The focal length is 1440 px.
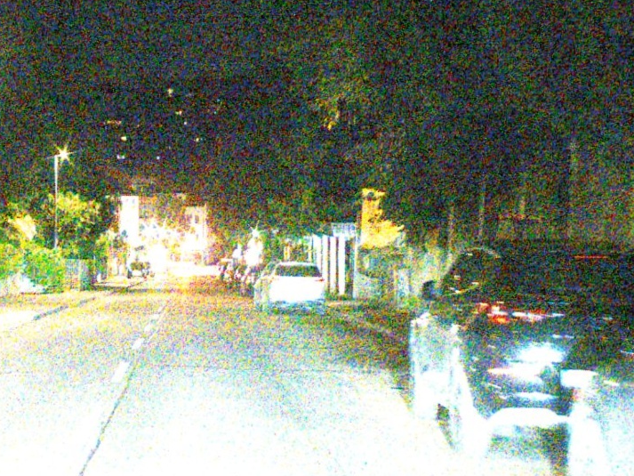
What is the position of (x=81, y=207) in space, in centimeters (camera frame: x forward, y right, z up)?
(6873, -1138, 139)

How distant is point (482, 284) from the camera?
11.2 m

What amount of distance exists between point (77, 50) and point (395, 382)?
5739 centimetres

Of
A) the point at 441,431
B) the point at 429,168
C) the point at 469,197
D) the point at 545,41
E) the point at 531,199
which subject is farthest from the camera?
the point at 429,168

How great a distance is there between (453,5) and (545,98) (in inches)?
200

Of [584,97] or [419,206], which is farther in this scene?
[419,206]

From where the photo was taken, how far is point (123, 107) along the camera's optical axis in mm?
72855

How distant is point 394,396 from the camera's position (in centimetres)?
1565

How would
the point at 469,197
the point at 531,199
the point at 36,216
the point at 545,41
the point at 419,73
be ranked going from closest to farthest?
the point at 545,41 < the point at 419,73 < the point at 531,199 < the point at 469,197 < the point at 36,216

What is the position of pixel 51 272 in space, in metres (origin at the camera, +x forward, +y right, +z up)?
(64.13, -11.96, -1.47)

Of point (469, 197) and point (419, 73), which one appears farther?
point (469, 197)

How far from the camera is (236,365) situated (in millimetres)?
19876

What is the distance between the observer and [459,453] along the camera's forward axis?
11.2 metres

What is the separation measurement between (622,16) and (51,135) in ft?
183

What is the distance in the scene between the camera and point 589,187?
24157mm

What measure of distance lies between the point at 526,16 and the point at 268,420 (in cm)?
804

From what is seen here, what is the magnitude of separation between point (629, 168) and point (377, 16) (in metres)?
5.92

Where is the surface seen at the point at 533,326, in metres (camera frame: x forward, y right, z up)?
(10.38, 1.55, -0.60)

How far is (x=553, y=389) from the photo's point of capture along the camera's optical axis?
1027cm

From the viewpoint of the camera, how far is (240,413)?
1376 centimetres

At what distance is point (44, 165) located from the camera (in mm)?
71630

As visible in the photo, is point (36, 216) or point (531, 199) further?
point (36, 216)

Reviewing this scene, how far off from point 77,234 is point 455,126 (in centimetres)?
4208
